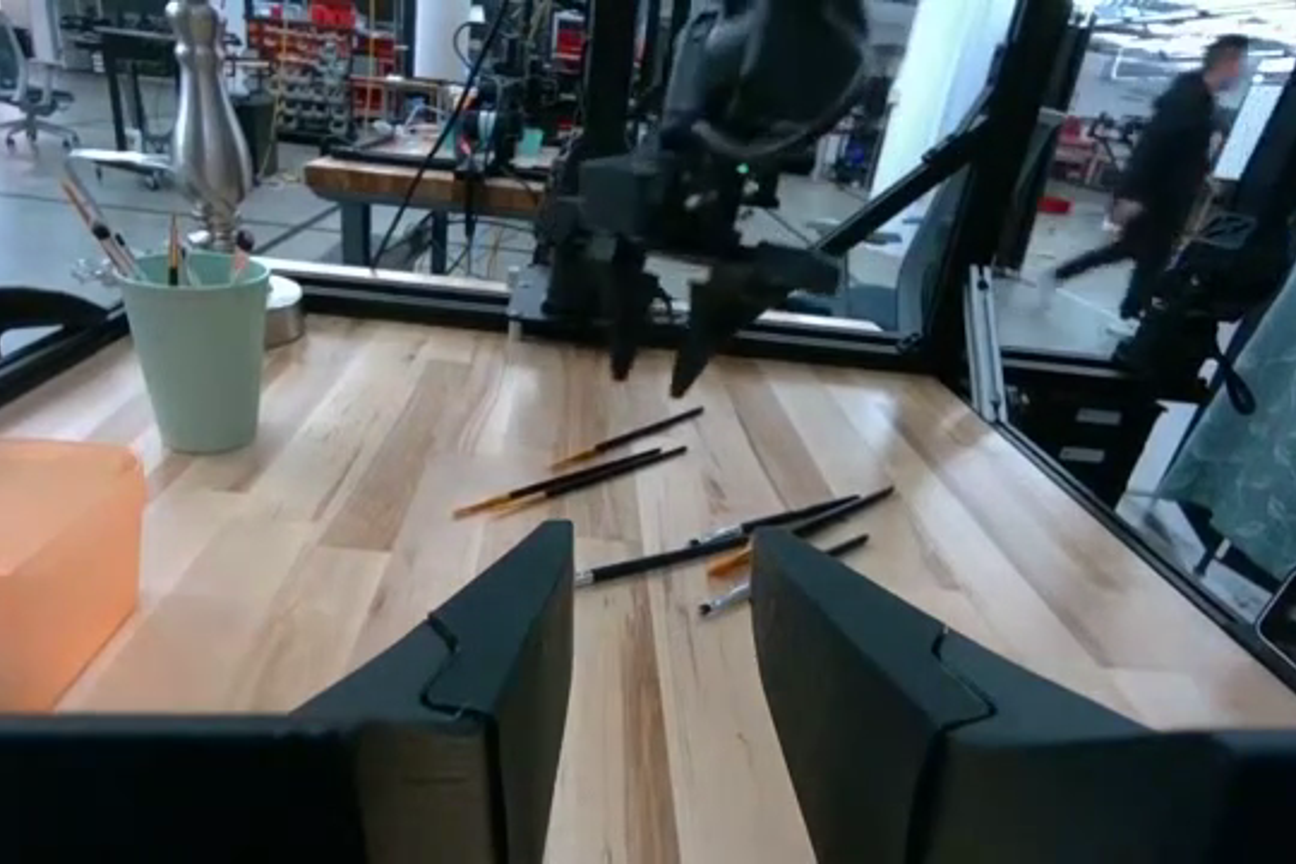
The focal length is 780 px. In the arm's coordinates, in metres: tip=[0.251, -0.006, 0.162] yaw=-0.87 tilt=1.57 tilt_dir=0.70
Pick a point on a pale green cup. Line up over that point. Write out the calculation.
Pale green cup: at (198, 322)
Where the gripper would land: below the picture
Gap right in the picture ≈ -0.233 m
Gap up in the picture ≈ 0.334 m
Picture right, in the arm's axes = (cos(yaw), sin(yaw)) = (cos(-0.87), sin(-0.87)) = (0.645, -0.764)
Picture up, in the arm's axes = (-sin(yaw), cos(yaw)) = (0.764, 0.645)
Move = gap right · picture right + gap up · picture up = -0.233 · (0.645, -0.764) + 0.334 · (0.764, 0.645) = (0.105, 0.393) m
Goal = tip + move = (0.251, -0.006) + (0.105, 0.393) = (0.356, 0.387) m
Distance to move = √(0.105² + 0.393²) = 0.407 m
Lined up before the move (within 0.02 m)? 0.407 ≥ 0.02, so no
